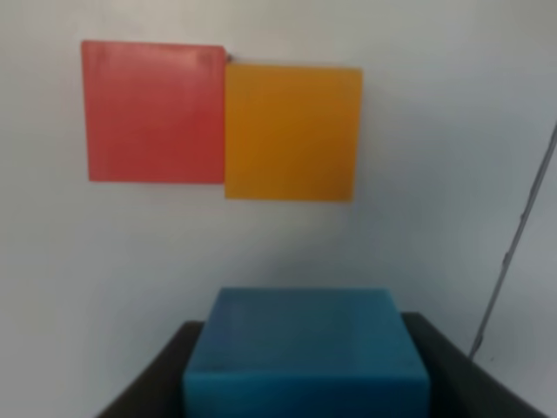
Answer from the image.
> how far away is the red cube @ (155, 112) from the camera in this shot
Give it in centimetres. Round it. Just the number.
16
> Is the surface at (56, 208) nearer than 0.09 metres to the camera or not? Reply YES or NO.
NO
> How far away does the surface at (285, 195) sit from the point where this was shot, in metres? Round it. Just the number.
0.16
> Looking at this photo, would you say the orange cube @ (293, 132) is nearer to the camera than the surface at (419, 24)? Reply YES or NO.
YES
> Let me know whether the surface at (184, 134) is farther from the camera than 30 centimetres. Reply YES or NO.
NO
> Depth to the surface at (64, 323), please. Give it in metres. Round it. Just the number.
0.21
